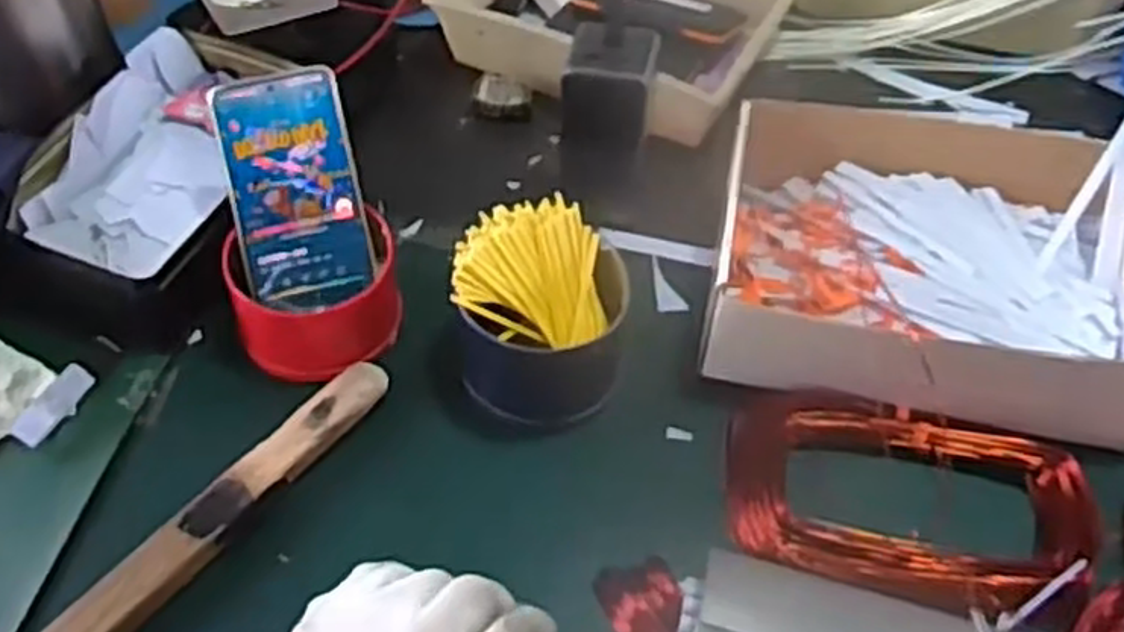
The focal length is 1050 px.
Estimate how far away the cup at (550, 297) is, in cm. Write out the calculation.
Edges: (543, 197), (541, 427)
True size across the line of sight ≈ 13.6 cm
Size in pixels = sqrt((543 - 541)^2 + (427 - 197)^2) = 230 px
Distance from the camera = focal length * true size / size in pixels = 1050 * 13.6 / 230 = 62.1 cm
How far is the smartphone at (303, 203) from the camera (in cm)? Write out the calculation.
Edges: (271, 75), (319, 308)
True size across the line of sight ≈ 14.5 cm
Size in pixels = sqrt((319 - 271)^2 + (308 - 75)^2) = 238 px
Distance from the camera = focal length * true size / size in pixels = 1050 * 14.5 / 238 = 64.0 cm
